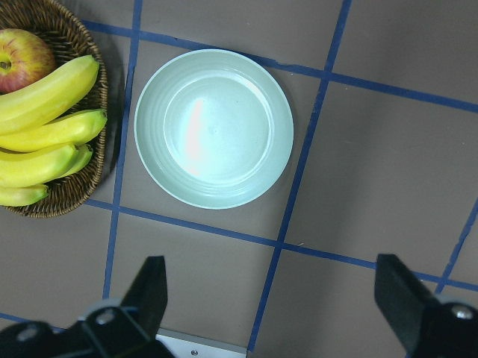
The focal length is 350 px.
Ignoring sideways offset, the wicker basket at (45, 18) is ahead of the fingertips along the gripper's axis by 285 millimetres.
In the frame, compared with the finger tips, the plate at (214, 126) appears higher.
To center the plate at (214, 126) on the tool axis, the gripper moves 57 millimetres to the left and 44 millimetres up.
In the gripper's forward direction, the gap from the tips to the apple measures 240 millimetres.
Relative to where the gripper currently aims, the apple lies 252 millimetres to the left and 119 millimetres up.
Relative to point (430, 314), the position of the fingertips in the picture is higher.
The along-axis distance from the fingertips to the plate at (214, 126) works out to 298 millimetres.
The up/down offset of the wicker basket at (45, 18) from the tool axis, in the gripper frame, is 171 millimetres up.
